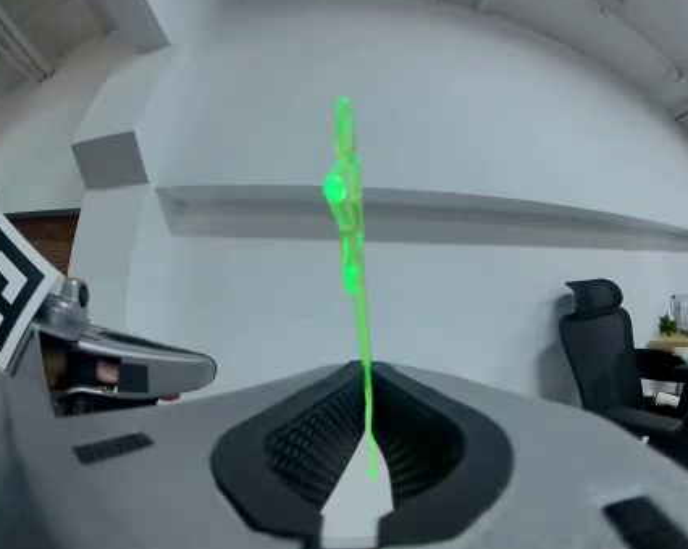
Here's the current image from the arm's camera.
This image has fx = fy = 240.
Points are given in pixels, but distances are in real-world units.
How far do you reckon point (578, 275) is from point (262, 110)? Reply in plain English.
distance from point (578, 275) to point (262, 110) is roughly 173.1 centimetres
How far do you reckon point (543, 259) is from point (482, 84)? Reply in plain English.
distance from point (543, 259) to point (482, 84) is roughly 95.7 centimetres
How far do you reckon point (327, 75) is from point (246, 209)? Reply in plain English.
distance from point (327, 75) to point (246, 209) is roughly 71.3 centimetres
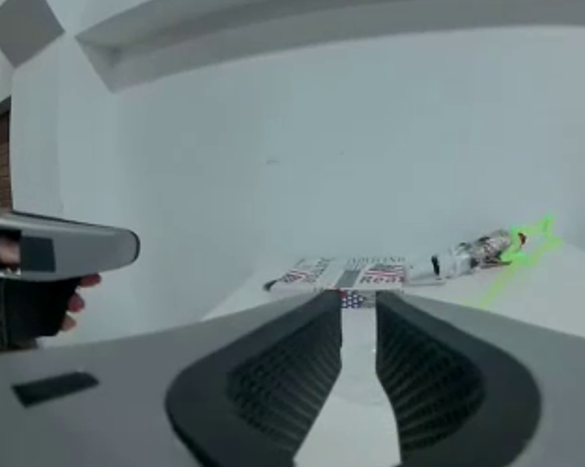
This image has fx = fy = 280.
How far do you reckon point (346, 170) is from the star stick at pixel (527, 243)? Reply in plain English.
distance from point (346, 170) to the star stick at pixel (527, 243) is roughly 49.5 centimetres
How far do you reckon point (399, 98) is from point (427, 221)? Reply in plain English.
distance from point (399, 98) to point (427, 221) is roughly 31.4 centimetres
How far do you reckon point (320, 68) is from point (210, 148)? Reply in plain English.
distance from point (320, 68) to point (210, 148) is roughly 37.6 centimetres
